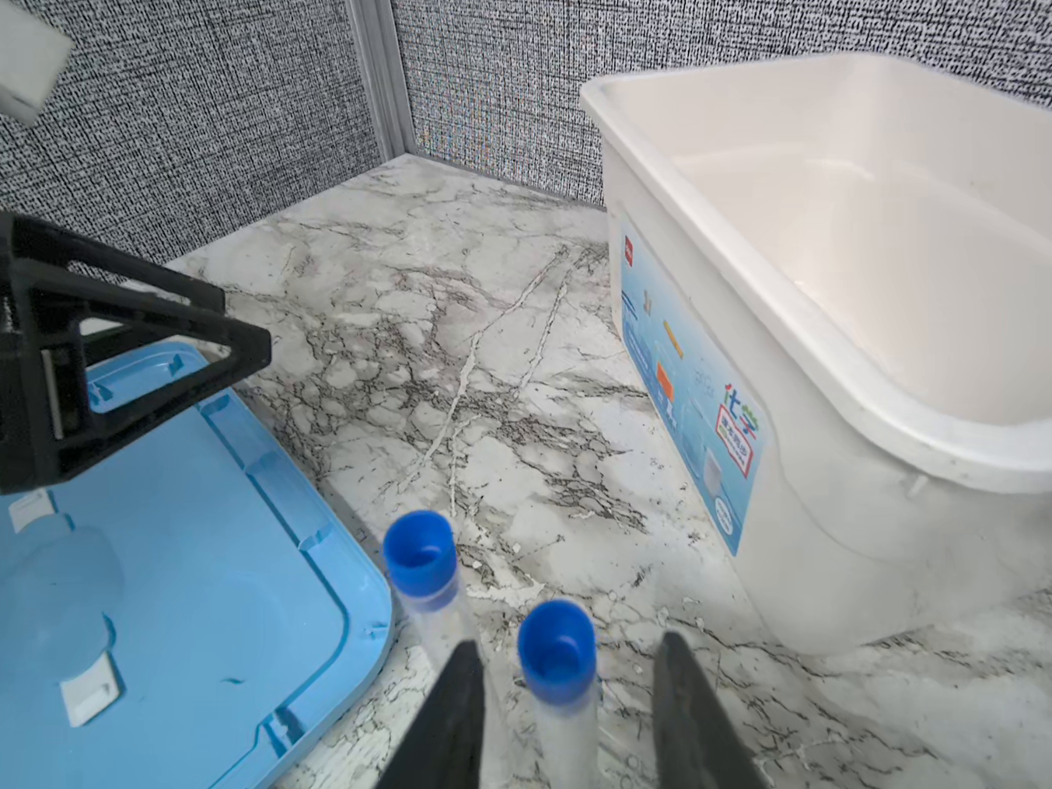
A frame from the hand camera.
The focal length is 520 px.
Input: Does the blue cap near (x=557, y=634) have a width larger than 1.1 inches?
Output: No
Input: Checking: how far is the large white plastic tub near (x=971, y=326) from the blue cap near (x=557, y=634) (inches)?
Output: Approximately 13.7 inches
Input: What depth does the camera see the blue cap near (x=557, y=634) at (inches)?
Output: Approximately 4.1 inches
